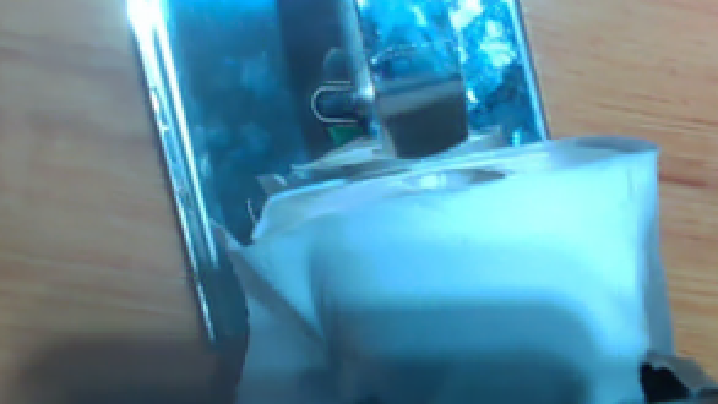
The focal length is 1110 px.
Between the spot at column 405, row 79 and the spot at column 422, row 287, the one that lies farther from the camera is the spot at column 405, row 79.
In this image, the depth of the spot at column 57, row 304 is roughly 291 millimeters.
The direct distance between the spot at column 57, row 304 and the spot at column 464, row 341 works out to 149 millimeters.
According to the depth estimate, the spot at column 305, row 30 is 295 millimeters from the camera.
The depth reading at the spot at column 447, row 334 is 177 millimeters.
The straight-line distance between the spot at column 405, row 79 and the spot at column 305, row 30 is 84 millimeters.
